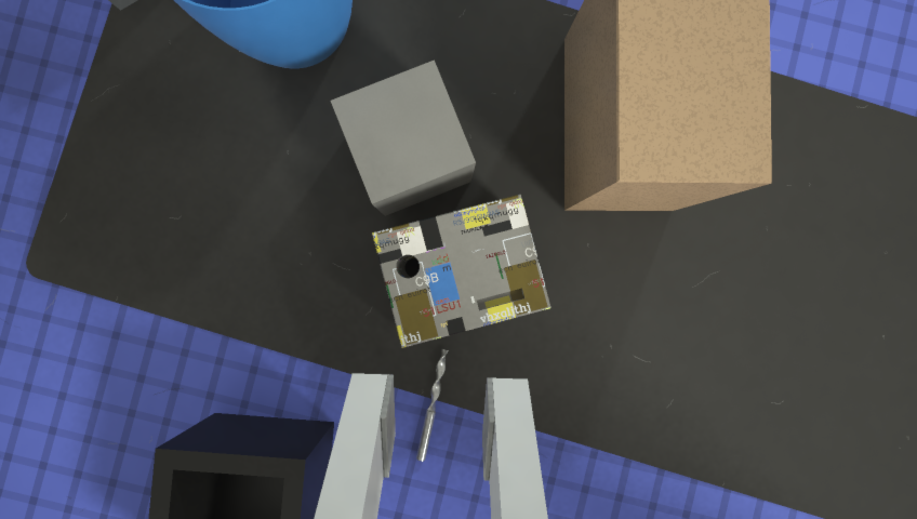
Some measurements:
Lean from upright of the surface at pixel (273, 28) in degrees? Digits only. 2
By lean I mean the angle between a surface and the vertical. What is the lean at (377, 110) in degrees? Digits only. 90
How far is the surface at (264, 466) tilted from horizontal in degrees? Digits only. 0
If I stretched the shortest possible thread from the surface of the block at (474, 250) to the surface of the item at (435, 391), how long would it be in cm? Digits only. 1.2
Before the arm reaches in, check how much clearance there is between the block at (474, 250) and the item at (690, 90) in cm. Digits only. 3.1
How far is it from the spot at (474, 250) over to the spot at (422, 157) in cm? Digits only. 5.1
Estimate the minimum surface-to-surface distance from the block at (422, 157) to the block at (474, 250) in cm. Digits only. 1.3
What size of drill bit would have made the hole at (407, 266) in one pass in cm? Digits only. 1.1
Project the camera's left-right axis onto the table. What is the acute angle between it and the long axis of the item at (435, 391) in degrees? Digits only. 78
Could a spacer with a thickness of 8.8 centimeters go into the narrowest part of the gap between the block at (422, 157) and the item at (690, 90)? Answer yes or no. no
